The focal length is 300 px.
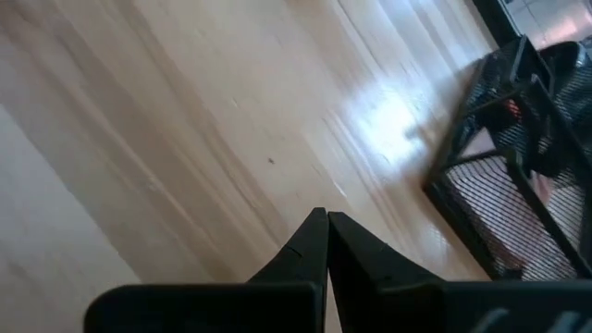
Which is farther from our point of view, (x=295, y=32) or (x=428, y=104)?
(x=428, y=104)

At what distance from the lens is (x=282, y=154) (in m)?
0.137

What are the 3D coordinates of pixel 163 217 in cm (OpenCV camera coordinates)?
(-4.7, 1.7, 10.2)

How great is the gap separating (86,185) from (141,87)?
4.0cm

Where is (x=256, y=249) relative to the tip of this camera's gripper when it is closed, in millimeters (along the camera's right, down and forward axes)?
(-28, 14, 8)

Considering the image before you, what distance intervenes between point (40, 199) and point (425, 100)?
223 millimetres

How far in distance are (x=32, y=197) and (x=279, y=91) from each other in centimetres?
10.1

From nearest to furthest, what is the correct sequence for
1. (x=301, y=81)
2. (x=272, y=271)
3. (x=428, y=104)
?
(x=272, y=271), (x=301, y=81), (x=428, y=104)

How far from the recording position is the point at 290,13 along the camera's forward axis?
166 mm

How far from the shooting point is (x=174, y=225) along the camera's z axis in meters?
0.103

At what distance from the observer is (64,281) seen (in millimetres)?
83

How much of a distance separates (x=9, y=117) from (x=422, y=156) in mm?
199

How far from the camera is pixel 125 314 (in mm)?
35

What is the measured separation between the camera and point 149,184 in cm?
10.2

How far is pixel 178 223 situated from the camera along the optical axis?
104 mm

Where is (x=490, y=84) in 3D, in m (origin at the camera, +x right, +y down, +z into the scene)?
(0.152, -0.066, 0.238)

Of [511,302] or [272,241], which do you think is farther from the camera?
[272,241]

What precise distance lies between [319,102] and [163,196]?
0.091 meters

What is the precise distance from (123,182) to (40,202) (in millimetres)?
22

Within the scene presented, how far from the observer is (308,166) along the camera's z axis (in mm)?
143

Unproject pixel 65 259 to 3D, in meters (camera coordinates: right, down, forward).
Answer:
(-0.068, 0.027, 0.085)

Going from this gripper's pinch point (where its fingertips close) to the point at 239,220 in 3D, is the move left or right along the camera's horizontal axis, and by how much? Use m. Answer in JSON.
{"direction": "left", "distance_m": 0.035}

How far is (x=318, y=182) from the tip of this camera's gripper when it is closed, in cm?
3.6

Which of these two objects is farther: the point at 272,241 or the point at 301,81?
the point at 301,81

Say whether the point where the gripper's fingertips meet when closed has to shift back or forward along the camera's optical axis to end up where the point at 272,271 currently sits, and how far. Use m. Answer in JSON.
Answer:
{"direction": "back", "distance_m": 0.047}

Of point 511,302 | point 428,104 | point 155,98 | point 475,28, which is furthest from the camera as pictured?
point 475,28

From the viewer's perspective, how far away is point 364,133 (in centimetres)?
17.2
